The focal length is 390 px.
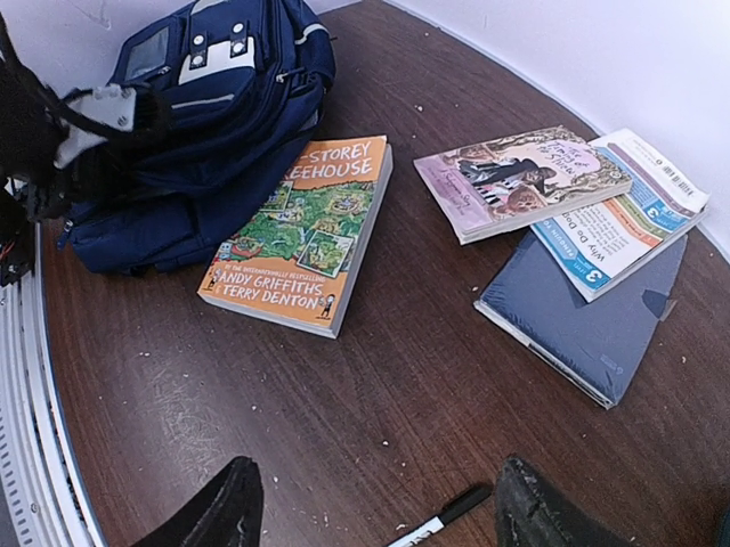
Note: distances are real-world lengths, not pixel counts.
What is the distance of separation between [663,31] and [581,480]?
0.46m

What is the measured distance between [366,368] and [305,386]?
52 millimetres

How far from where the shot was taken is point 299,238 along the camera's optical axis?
33.9 cm

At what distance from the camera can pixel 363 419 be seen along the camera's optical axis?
28.4cm

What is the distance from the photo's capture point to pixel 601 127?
43.3 centimetres

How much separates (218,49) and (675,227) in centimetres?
57.0

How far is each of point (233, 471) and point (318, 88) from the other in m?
0.41

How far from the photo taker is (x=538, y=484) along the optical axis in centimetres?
7.0

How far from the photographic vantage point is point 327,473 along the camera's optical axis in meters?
0.27

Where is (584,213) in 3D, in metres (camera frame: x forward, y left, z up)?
(0.329, -0.204, 0.055)

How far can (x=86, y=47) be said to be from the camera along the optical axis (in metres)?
0.46

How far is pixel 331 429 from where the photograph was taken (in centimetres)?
28.2

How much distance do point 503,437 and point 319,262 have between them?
206mm

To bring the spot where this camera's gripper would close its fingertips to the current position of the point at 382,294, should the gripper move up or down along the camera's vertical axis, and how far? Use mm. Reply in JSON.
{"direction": "up", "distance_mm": 34}

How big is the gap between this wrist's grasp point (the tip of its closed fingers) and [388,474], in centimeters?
19.6

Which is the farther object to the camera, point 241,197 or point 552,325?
point 241,197

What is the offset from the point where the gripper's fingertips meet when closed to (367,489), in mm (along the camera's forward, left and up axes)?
(165, 4, -108)

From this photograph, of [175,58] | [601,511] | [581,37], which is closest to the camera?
[601,511]

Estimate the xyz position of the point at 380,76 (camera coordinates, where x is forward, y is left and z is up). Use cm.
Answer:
(49.3, -1.3, 27.0)

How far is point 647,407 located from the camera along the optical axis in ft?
0.87

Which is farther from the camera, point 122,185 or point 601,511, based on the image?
point 122,185

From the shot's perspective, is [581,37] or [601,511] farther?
[581,37]

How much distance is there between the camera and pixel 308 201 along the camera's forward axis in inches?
14.17

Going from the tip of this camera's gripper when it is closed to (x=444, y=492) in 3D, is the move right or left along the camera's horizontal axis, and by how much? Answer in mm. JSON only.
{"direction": "right", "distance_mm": 53}

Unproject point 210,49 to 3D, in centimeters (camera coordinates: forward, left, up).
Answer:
(42.3, 21.1, 29.2)

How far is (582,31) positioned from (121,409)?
0.67 meters

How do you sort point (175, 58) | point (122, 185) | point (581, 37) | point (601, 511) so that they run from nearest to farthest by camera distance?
point (601, 511) → point (122, 185) → point (581, 37) → point (175, 58)
